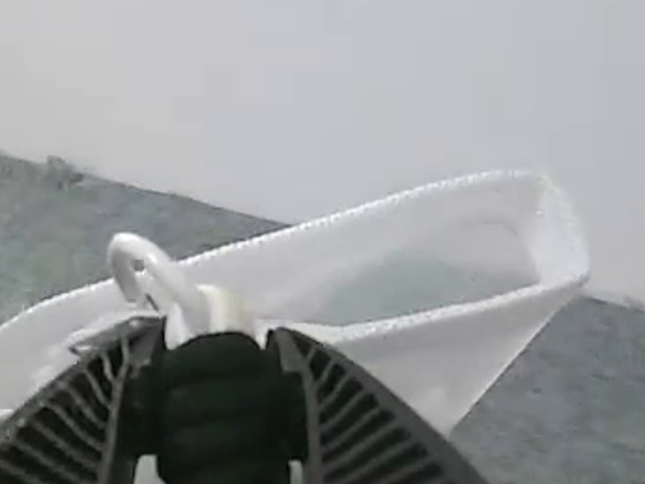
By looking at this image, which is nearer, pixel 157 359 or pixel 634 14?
pixel 157 359

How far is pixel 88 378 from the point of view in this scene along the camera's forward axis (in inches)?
4.56

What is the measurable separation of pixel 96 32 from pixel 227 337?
0.489 meters

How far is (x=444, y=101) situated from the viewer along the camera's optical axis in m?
0.499

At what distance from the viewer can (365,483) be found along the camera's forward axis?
9.5 centimetres

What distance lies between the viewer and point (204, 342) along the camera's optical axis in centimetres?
12.2

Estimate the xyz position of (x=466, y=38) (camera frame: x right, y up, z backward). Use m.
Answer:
(0.082, 0.116, -0.477)

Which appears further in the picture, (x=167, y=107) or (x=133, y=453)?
(x=167, y=107)

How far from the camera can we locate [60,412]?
0.106 metres

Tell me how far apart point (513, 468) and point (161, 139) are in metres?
0.330

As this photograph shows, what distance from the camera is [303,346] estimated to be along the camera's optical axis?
0.125 metres

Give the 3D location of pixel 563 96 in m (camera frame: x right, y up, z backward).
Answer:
(0.134, 0.081, -0.472)

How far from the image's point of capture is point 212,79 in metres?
0.548

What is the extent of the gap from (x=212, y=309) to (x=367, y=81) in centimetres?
39.8

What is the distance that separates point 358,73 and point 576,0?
0.132 metres

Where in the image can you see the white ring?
(139, 268)

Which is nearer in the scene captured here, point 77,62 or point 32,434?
point 32,434

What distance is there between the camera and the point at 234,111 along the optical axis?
55.2 cm
